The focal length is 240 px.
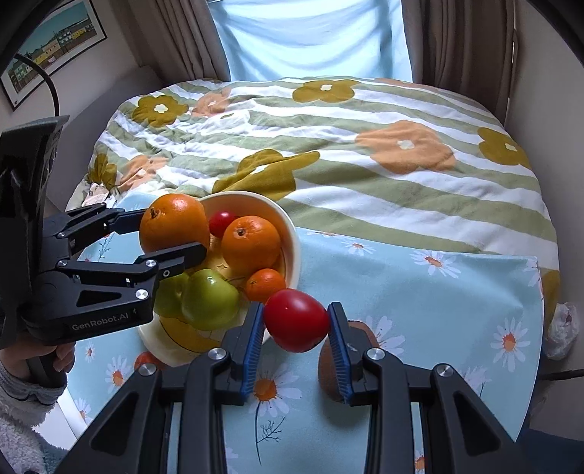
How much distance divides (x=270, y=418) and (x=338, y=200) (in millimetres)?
438

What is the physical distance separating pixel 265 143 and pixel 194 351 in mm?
657

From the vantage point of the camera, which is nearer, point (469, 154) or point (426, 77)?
point (469, 154)

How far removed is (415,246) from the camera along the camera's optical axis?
40.7 cm

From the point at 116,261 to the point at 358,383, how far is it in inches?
15.70

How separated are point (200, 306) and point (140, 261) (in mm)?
72

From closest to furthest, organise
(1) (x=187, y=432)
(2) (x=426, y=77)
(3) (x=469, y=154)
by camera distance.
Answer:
(1) (x=187, y=432), (3) (x=469, y=154), (2) (x=426, y=77)

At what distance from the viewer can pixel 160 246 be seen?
0.149 m

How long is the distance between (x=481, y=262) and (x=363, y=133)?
0.550 meters

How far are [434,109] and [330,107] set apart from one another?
15.52 inches

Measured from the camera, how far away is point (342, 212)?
49.0cm

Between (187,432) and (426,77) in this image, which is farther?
(426,77)

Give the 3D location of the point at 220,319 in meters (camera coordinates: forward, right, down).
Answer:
(0.181, -0.060, 0.068)

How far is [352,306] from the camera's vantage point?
0.662 ft

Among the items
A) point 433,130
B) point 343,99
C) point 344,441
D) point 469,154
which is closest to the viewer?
point 344,441

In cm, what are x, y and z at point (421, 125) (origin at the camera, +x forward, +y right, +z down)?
(59.8, 40.5, -35.7)

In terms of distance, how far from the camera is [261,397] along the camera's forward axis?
0.170m

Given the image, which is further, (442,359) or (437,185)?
(437,185)

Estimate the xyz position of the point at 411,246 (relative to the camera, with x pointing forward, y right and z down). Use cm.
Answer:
(41.1, 23.0, 1.6)

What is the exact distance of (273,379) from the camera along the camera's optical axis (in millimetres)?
178

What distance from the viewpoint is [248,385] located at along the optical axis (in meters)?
0.065

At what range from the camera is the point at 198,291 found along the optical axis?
180mm

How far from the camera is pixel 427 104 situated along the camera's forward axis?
0.668m
